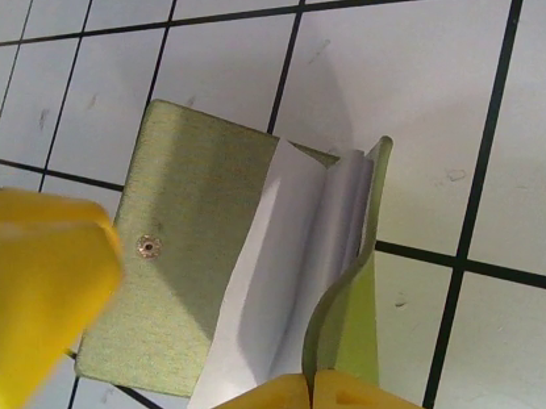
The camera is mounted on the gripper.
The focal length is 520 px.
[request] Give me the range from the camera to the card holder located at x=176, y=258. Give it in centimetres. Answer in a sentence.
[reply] From the lens, the card holder located at x=176, y=258 is about 18.9 cm away.
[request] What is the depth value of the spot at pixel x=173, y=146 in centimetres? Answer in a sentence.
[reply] The distance between the camera and the spot at pixel x=173, y=146 comes out to 18.7 cm.
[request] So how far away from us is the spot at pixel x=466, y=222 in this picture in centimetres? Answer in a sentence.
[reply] The spot at pixel x=466, y=222 has a depth from the camera of 17.3 cm.
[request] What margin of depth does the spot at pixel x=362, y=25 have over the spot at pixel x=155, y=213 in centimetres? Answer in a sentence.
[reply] The depth gap between the spot at pixel x=155, y=213 and the farther spot at pixel x=362, y=25 is 2.9 cm.
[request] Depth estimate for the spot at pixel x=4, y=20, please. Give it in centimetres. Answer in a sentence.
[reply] The camera sees the spot at pixel x=4, y=20 at a depth of 46.8 cm.
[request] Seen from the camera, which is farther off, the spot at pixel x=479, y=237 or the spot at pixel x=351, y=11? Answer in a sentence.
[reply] From the camera's viewpoint, the farther of the spot at pixel x=479, y=237 and the spot at pixel x=351, y=11 is the spot at pixel x=351, y=11.
